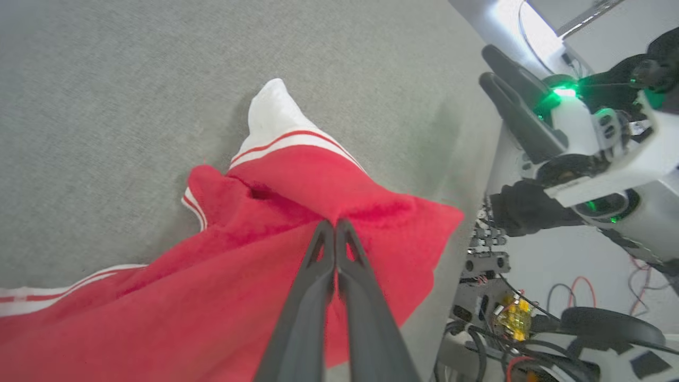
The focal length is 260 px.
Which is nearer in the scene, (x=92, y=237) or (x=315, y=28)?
(x=92, y=237)

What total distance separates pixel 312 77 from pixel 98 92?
19.0 cm

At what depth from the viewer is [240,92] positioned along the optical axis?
0.246 meters

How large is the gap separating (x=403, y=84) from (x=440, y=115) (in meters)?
0.066

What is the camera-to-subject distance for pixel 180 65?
0.236 meters

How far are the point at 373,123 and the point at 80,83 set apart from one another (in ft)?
0.886

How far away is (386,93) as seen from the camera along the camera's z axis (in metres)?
0.316

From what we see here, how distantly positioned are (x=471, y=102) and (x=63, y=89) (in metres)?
0.460

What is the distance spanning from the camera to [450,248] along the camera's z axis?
0.999ft

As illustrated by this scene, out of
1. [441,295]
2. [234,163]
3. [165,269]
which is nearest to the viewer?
[165,269]

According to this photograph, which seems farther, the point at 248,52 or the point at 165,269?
the point at 248,52

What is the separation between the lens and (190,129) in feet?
0.728

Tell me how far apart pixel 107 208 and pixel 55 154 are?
0.195 ft

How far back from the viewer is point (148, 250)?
0.620ft

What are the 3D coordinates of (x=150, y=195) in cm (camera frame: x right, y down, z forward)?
(-14.5, 1.0, 19.9)

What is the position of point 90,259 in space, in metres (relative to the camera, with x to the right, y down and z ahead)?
(-0.174, 0.055, 0.176)

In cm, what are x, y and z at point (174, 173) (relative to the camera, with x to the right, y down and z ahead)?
(-13.1, -0.7, 20.8)

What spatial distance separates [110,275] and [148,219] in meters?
0.044

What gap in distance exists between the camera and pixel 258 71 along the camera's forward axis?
259 mm

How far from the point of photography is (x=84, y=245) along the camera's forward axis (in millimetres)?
177

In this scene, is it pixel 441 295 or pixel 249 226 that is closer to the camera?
pixel 249 226

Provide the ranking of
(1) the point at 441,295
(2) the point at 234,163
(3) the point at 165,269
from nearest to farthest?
(3) the point at 165,269 → (2) the point at 234,163 → (1) the point at 441,295

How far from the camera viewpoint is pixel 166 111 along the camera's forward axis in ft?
0.722
